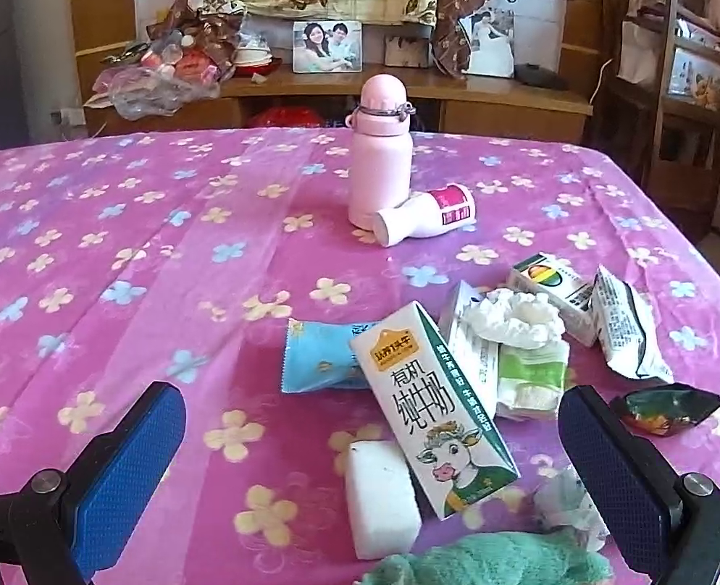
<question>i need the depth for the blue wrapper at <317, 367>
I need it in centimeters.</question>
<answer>Around 30.4 centimeters.</answer>
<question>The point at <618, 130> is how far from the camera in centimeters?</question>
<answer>Around 144.6 centimeters.</answer>
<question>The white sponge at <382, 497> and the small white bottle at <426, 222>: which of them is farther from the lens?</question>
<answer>The small white bottle.</answer>
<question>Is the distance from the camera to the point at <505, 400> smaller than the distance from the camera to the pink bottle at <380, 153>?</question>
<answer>Yes.</answer>
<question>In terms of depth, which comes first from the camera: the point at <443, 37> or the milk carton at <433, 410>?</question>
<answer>The milk carton at <433, 410>.</answer>
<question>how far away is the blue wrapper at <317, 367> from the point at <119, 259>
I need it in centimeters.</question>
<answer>Around 29.1 centimeters.</answer>
